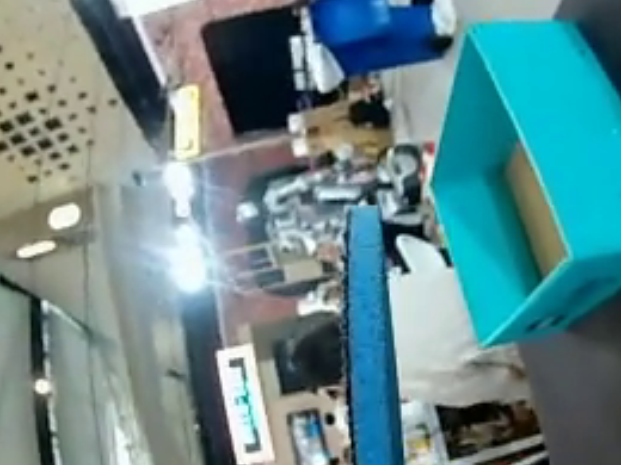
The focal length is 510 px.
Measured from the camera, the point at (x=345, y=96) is 18 feet away.
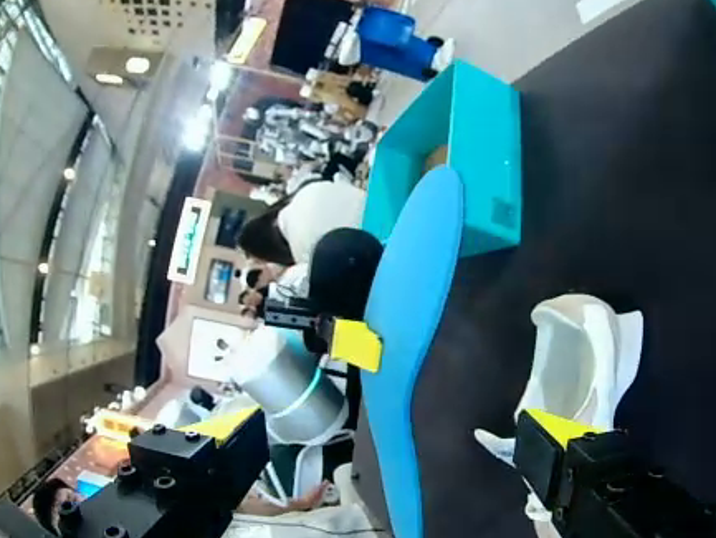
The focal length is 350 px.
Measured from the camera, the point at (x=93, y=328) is 17 feet away.
